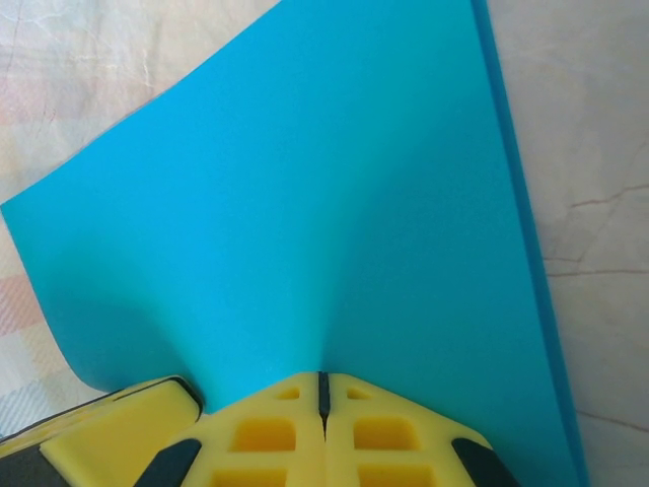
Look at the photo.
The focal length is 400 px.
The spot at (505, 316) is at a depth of 6.2 cm.
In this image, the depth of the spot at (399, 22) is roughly 6.0 cm.
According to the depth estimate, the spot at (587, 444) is 6.0 cm from the camera.
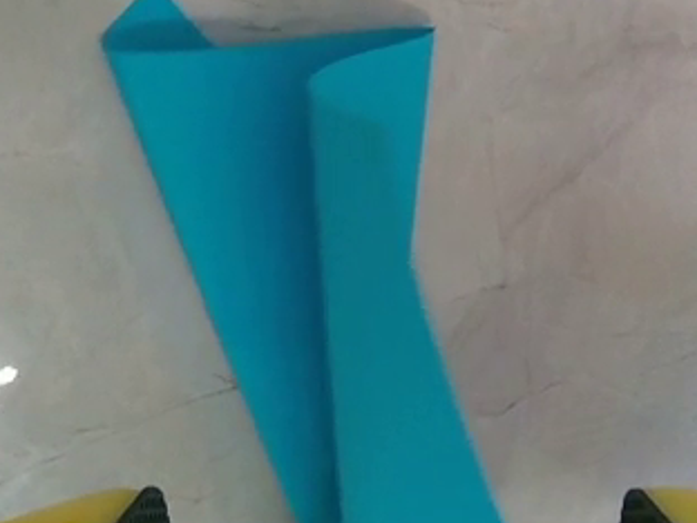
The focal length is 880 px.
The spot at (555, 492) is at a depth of 35.1 cm.
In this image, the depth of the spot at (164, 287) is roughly 17.3 cm.
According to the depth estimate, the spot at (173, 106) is 15.5 cm from the camera.
